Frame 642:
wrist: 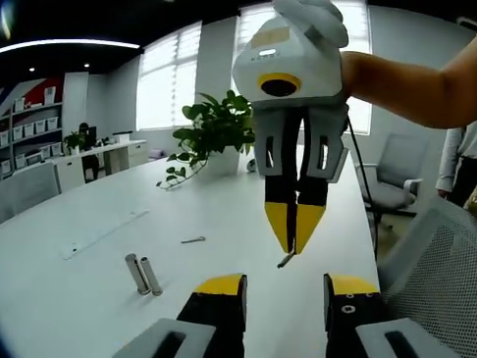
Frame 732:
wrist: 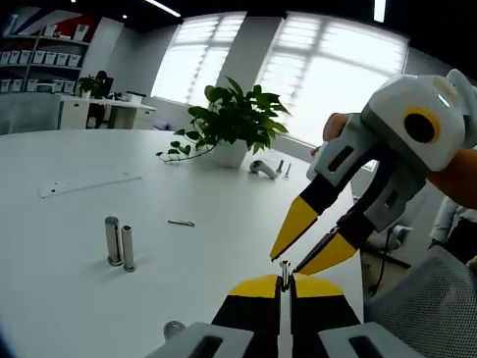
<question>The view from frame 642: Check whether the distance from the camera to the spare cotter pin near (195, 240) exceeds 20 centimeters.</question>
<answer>yep</answer>
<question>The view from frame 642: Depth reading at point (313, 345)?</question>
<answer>16.8 centimeters</answer>
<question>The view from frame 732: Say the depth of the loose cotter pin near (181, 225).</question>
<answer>37.3 centimeters</answer>
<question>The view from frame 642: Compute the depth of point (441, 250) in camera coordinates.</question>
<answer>15.6 centimeters</answer>
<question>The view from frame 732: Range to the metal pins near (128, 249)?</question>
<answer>22.3 centimeters</answer>
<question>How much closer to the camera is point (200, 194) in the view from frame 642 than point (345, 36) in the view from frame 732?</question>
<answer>118.8 centimeters</answer>
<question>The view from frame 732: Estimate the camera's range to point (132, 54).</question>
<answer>412.0 centimeters</answer>
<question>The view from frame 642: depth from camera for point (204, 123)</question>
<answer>80.6 centimeters</answer>
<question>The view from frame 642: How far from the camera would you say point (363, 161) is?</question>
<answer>196.5 centimeters</answer>
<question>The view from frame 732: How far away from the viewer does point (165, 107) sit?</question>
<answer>344.1 centimeters</answer>
